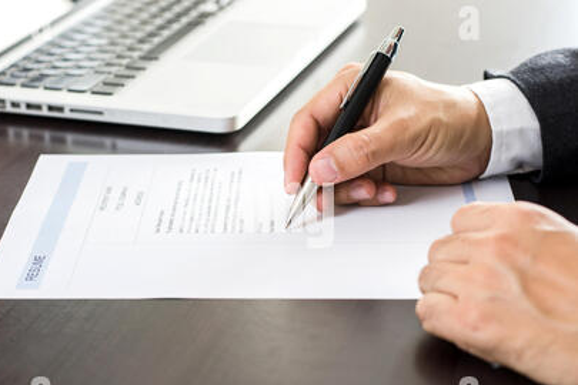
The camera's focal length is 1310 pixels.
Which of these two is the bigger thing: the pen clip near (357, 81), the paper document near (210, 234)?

paper document

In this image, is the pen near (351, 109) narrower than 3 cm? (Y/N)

Y

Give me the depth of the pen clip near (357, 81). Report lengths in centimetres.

75.8

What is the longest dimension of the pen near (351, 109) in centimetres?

13.2

